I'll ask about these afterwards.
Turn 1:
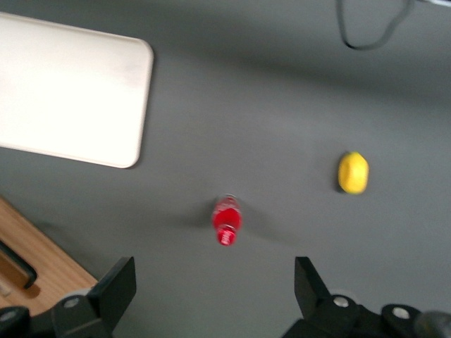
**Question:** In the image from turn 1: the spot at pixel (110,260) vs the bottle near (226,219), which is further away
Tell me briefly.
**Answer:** the spot at pixel (110,260)

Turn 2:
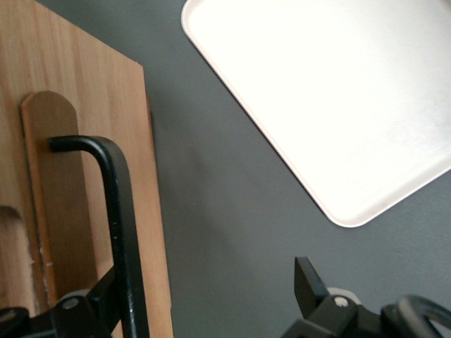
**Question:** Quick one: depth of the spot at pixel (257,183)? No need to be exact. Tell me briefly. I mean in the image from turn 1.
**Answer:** Roughly 59 centimetres.

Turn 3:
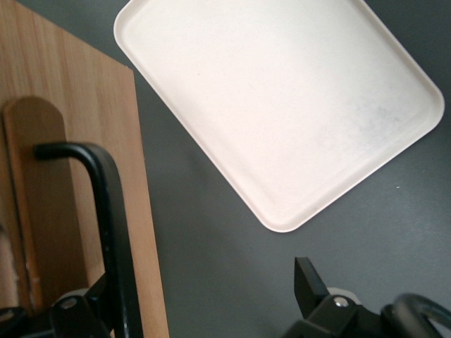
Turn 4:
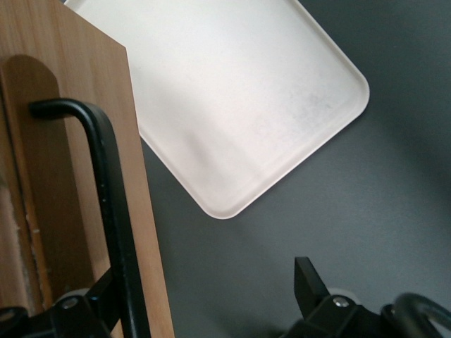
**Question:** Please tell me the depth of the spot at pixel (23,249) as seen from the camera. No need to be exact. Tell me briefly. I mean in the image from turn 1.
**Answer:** Looks like 54 centimetres.

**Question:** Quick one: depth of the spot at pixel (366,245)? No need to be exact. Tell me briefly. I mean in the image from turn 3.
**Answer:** Roughly 36 centimetres.

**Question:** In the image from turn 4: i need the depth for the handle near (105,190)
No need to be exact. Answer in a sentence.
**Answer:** It's 11 centimetres away.

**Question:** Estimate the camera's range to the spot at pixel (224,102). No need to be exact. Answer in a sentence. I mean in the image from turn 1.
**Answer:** It's 57 centimetres away.

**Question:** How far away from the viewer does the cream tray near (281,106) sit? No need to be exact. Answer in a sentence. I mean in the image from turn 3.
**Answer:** The depth is 36 centimetres.

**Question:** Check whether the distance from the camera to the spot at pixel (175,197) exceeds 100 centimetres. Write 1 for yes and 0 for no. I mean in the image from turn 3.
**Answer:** 0

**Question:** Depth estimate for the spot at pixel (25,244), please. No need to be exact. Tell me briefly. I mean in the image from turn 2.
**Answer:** Around 12 centimetres.

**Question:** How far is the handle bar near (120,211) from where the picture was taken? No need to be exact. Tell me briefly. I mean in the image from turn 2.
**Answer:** Depth: 12 centimetres.

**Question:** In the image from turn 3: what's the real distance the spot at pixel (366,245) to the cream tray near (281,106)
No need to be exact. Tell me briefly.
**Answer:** Looks like 22 centimetres.

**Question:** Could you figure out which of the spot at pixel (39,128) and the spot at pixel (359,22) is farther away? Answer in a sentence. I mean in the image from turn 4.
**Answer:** The spot at pixel (359,22) is the farther one.

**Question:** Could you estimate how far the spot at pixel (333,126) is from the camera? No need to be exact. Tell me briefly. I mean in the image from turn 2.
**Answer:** 36 centimetres.

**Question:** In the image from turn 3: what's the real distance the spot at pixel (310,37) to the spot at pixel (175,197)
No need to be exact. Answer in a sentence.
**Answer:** It comes to 28 centimetres.

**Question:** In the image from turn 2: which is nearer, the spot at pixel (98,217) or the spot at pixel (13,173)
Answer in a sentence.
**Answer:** The spot at pixel (13,173) is in front.

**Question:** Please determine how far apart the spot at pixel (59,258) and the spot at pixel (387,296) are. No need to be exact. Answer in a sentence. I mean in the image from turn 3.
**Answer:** My estimate is 40 centimetres.

